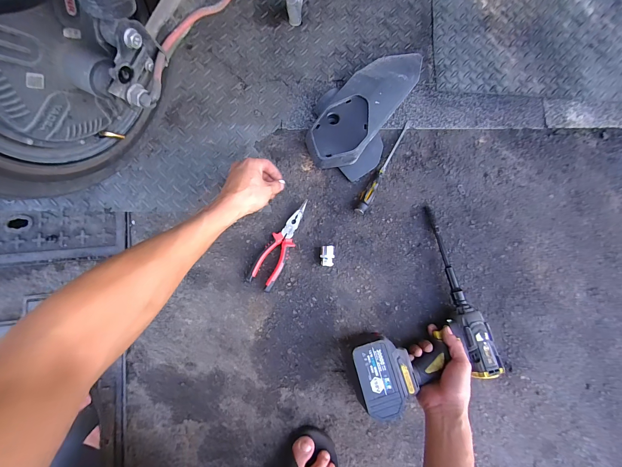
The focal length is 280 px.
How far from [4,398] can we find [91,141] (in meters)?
0.37

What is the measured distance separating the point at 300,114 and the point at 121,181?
0.40 metres

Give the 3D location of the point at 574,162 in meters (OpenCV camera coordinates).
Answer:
(0.594, -0.161, 0.628)

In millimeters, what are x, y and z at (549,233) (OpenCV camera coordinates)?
(495, 0, 578)

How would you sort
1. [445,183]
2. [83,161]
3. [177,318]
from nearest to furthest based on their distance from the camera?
[83,161]
[177,318]
[445,183]

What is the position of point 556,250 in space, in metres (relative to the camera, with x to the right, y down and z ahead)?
(0.503, 0.035, 0.569)

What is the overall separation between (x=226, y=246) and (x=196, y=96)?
324mm

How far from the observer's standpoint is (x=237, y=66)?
1.971ft

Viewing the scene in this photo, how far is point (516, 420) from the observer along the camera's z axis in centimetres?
49.9

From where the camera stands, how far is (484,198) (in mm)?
591

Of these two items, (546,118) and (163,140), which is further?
(546,118)

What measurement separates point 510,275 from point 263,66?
26.52 inches

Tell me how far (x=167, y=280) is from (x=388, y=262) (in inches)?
15.44

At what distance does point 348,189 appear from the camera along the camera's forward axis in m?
0.58

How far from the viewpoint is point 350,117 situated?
1.842 feet

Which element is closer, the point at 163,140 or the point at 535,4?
the point at 163,140

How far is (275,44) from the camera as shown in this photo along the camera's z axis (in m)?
0.61

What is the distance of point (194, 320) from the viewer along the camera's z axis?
53.5cm

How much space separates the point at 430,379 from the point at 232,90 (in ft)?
2.19

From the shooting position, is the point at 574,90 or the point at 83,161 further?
the point at 574,90

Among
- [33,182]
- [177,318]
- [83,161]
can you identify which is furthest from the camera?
[177,318]

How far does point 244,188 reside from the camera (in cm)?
44.5

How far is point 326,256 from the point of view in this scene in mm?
534
